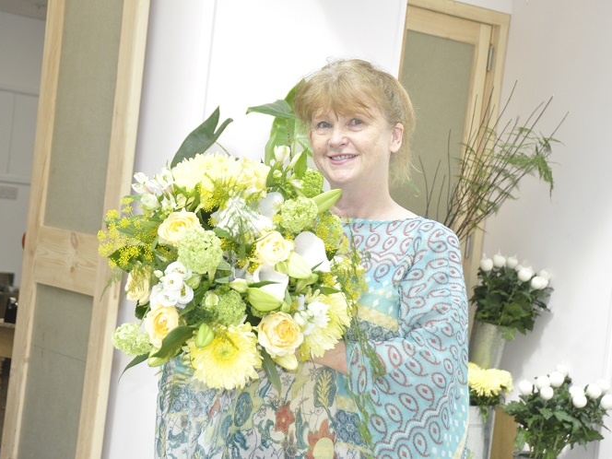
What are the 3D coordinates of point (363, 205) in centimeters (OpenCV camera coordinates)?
(12, -5, 188)

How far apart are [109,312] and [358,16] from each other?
3.64ft

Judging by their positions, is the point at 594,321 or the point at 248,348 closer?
the point at 248,348

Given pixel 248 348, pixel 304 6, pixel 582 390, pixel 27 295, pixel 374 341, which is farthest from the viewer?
pixel 582 390

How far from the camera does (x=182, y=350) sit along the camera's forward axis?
1.44 m

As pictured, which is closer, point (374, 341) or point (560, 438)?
point (374, 341)

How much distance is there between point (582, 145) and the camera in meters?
4.50

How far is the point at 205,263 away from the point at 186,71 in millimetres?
1143

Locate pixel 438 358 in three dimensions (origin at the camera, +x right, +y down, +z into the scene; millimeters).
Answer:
(247, 240, 1674)

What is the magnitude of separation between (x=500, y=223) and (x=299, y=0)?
291 cm

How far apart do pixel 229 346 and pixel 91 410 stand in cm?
138

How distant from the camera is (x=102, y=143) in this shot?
9.00 ft

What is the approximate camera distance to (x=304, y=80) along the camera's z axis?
194cm

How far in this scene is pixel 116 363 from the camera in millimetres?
2668

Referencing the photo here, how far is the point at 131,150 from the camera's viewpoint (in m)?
2.56

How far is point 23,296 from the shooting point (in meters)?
3.08

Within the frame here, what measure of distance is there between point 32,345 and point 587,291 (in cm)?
269

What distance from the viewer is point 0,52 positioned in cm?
892

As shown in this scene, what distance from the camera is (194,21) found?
2.33 meters

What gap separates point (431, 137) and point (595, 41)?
3.22 feet

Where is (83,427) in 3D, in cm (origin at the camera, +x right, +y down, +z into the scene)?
(-65, 58, 263)

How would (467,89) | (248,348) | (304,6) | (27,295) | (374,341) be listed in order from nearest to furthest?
(248,348) → (374,341) → (304,6) → (27,295) → (467,89)

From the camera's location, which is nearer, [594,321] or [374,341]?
[374,341]
